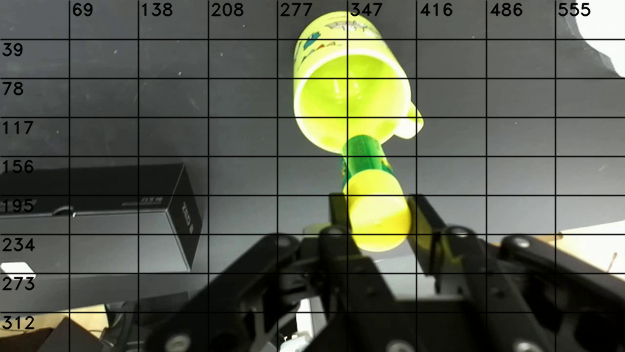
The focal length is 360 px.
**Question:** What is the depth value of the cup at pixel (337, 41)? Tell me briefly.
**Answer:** Maybe 0.255 meters.

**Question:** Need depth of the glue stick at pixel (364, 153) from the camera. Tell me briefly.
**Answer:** Somewhere near 0.195 meters.

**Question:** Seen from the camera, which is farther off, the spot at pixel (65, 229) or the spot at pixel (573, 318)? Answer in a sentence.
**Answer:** The spot at pixel (65, 229) is the more distant one.

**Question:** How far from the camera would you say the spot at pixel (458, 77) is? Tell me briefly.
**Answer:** Close to 0.367 meters.

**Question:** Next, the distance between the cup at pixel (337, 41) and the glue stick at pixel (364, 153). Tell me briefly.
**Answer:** roughly 0.103 meters

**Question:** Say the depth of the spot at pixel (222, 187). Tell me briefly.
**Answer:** 0.440 meters.

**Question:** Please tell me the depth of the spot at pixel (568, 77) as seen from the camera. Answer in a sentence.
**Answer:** It's 0.376 meters away.

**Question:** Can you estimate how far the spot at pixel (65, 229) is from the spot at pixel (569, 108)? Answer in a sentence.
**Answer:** My estimate is 0.550 meters.

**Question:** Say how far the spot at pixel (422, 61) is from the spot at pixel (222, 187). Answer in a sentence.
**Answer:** It's about 0.266 meters.

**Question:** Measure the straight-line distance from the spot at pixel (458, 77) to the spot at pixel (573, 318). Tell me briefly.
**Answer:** Approximately 0.309 meters.

